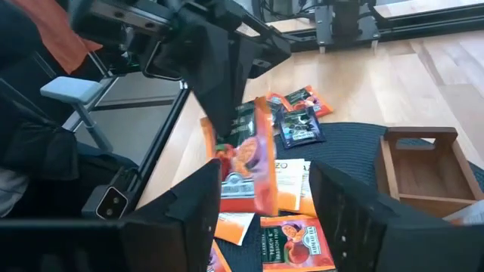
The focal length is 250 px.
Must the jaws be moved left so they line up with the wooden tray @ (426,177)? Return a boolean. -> False
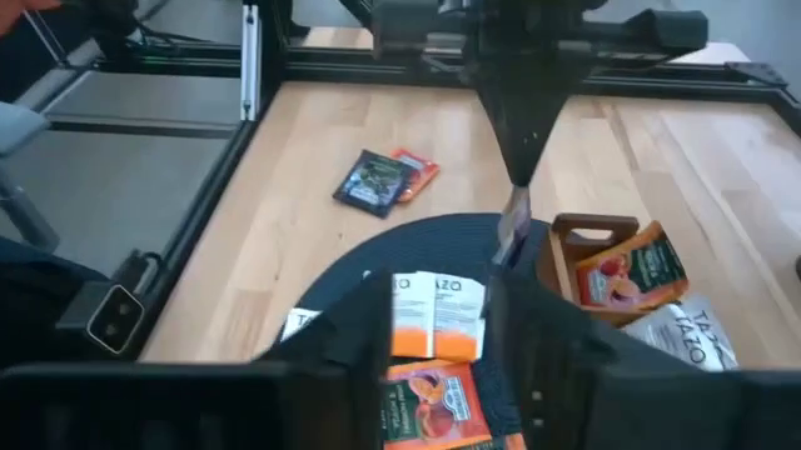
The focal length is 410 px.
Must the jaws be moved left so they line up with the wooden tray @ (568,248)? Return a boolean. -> False
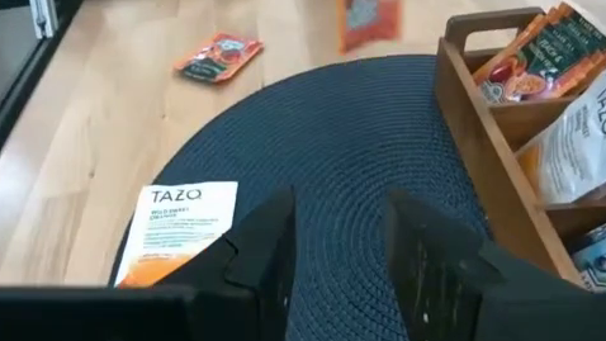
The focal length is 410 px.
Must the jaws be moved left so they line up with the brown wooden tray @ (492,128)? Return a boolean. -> False
